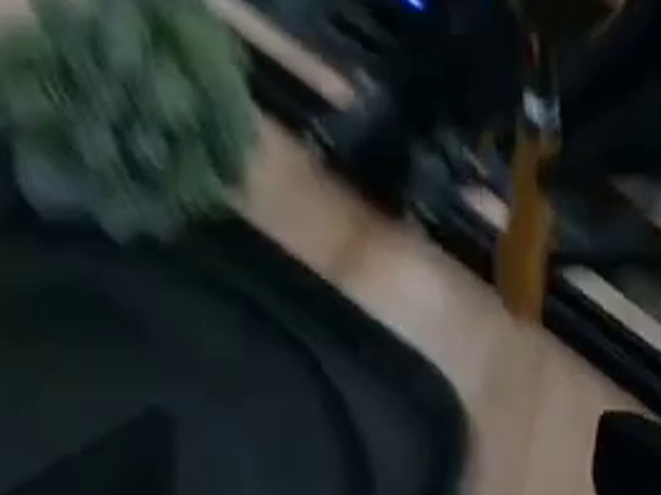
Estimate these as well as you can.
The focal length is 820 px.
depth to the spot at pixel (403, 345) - 0.531 metres
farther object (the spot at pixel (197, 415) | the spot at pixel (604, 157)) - the spot at pixel (197, 415)
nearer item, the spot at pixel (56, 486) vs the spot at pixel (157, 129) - the spot at pixel (56, 486)
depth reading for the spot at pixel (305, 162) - 0.707 metres
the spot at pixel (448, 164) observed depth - 0.737 metres
